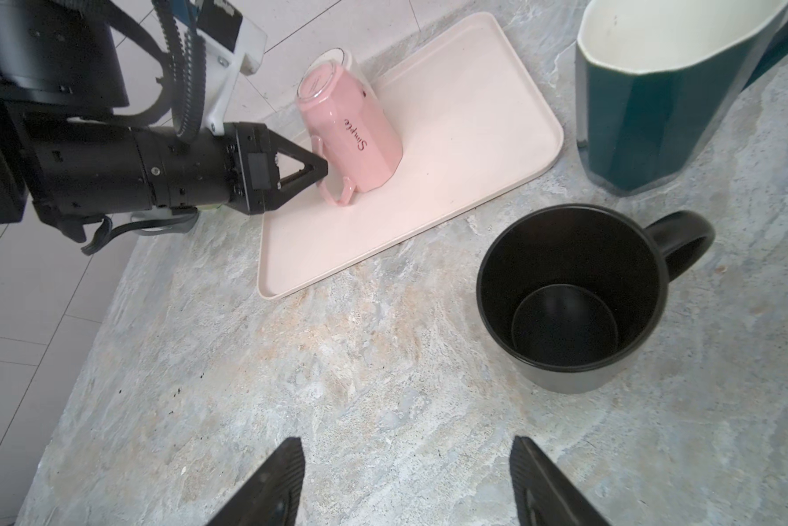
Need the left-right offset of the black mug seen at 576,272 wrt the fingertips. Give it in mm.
117 to the right
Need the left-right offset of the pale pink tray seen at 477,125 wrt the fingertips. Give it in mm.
76 to the right
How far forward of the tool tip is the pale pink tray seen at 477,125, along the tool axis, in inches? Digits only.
12.0
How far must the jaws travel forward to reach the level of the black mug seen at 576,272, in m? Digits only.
0.125
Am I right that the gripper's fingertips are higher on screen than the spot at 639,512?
yes
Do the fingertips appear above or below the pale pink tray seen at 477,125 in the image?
below
